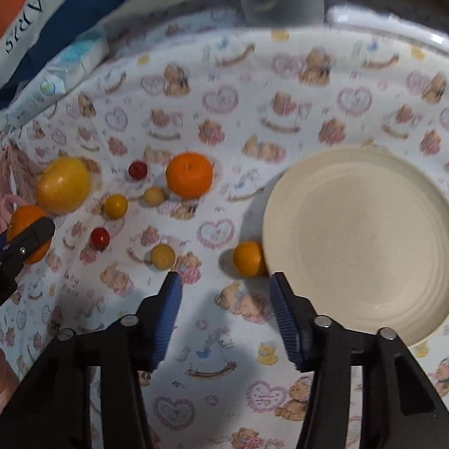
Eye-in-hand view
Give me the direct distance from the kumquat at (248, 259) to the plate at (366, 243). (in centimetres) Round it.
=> 10 centimetres
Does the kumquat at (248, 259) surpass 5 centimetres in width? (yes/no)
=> no
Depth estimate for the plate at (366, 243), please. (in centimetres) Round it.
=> 17 centimetres
